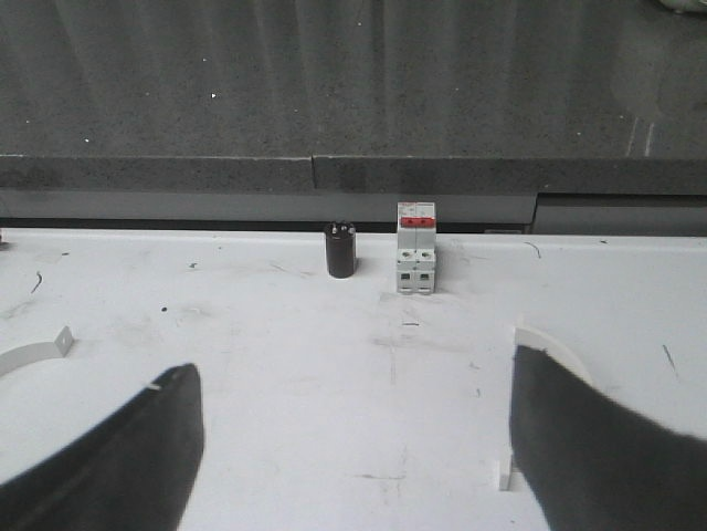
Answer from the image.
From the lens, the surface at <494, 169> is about 0.521 m away.
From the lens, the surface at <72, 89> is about 0.698 m away.
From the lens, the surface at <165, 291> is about 0.535 m away.
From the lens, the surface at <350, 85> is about 0.659 m away.
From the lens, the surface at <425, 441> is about 0.395 m away.
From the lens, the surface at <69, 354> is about 0.478 m away.
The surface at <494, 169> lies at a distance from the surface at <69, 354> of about 0.420 m.
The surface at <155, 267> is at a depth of 0.564 m.
